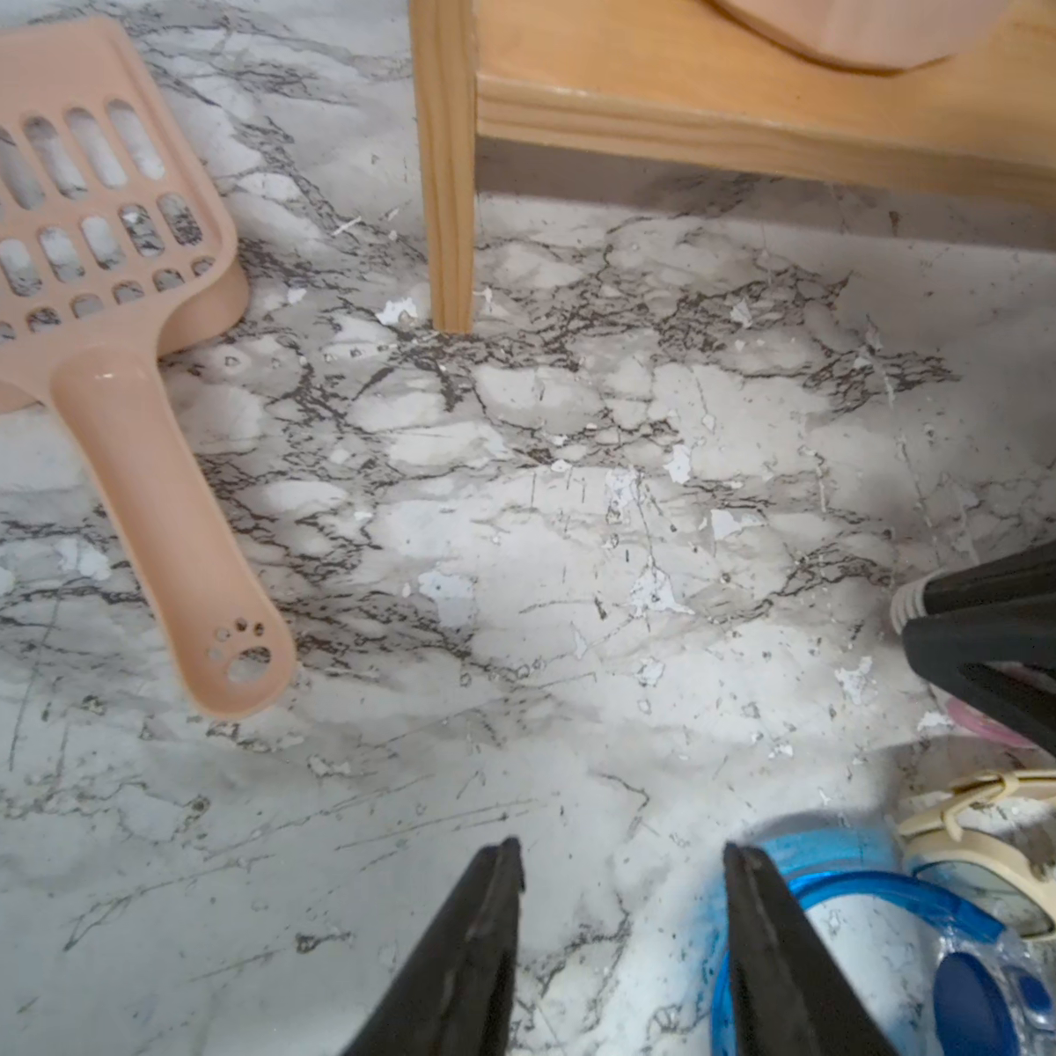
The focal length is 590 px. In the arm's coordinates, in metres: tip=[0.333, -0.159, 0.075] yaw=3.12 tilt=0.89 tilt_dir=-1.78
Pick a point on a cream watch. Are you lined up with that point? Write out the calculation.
Cream watch: at (1045, 850)
Spot straight below the gripper: (561, 848)
Gap right in the image ~ 0.146 m
Gap up in the image ~ -0.002 m
Image right, in the arm's axes = (cos(yaw), sin(yaw)) = (cos(3.12), sin(3.12)) = (-1.000, 0.022)
Image up, in the arm's axes = (-sin(yaw), cos(yaw)) = (-0.022, -1.000)
Move = gap right * image right + gap up * image up = 0.146 * (-1.000, 0.022) + (-0.002) * (-0.022, -1.000) = (-0.146, 0.005) m
New position = tip + move = (0.333, -0.159) + (-0.146, 0.005) = (0.187, -0.154) m
Length of the move = sqrt((-0.146)**2 + 0.005**2) = 0.146 m
Lined up (within 0.02 m)? 0.146 >= 0.02, so no
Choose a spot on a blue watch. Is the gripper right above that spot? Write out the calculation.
Blue watch: at (983, 959)
Spot straight below the gripper: (561, 848)
Gap right in the image ~ 0.100 m
Gap up in the image ~ -0.023 m
Image right, in the arm's axes = (cos(yaw), sin(yaw)) = (cos(3.12), sin(3.12)) = (-1.000, 0.022)
Image up, in the arm's axes = (-sin(yaw), cos(yaw)) = (-0.022, -1.000)
Move = gap right * image right + gap up * image up = 0.100 * (-1.000, 0.022) + (-0.023) * (-0.022, -1.000) = (-0.099, 0.025) m
New position = tip + move = (0.333, -0.159) + (-0.099, 0.025) = (0.234, -0.134) m
Length of the move = sqrt((-0.099)**2 + 0.025**2) = 0.102 m
Lined up (within 0.02 m)? 0.102 >= 0.02, so no
